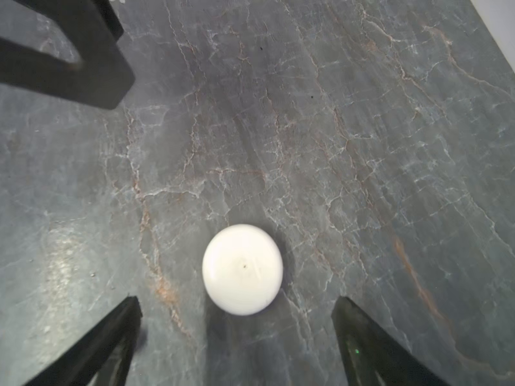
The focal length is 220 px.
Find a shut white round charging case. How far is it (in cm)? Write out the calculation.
Pixel: (242, 269)
Edges: (202, 276), (283, 262)
Size in pixels = √((283 − 202)² + (276 − 262)²) = 82 px
True size ≈ 4.9 cm
Depth = focal length × true size ÷ size in pixels = 220 × 4.9 ÷ 82 = 13.1 cm
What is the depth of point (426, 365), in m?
0.138
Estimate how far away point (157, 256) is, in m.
0.145
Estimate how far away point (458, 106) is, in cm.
20.9
